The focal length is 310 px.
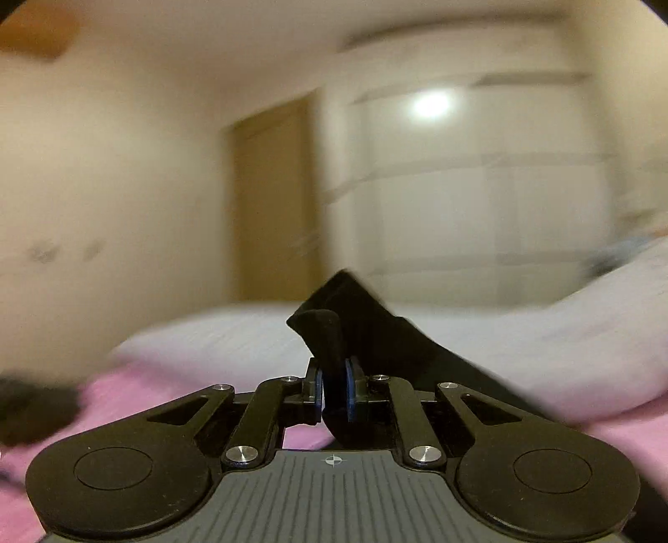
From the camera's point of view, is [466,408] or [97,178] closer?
[466,408]

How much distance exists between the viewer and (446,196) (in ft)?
6.329

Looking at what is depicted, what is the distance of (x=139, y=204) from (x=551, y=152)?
2820 mm

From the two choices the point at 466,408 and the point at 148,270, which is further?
the point at 148,270

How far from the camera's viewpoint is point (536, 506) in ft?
0.118

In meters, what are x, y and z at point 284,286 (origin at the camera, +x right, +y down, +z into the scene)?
(-0.296, -0.070, 2.369)

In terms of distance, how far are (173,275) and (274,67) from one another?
2.148 metres

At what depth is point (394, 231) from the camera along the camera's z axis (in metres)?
2.083

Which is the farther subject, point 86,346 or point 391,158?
point 391,158

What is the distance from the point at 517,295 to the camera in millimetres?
1753

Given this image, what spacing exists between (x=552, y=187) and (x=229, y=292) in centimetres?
262.6

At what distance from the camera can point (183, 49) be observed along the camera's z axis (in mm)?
1783

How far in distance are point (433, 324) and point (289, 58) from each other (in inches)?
109.90

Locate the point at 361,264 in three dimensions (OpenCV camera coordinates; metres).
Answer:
(0.263, -0.216, 2.190)

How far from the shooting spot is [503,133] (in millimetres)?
1727

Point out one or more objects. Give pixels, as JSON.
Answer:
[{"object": "black garment", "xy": [355, 317]}]

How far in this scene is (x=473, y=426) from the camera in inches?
2.49

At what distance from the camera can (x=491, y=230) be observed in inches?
71.55
